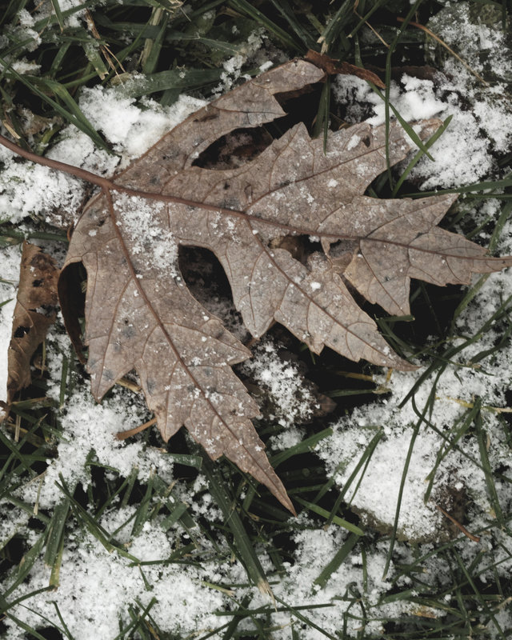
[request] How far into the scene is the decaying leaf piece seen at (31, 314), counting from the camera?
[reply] 15.4cm
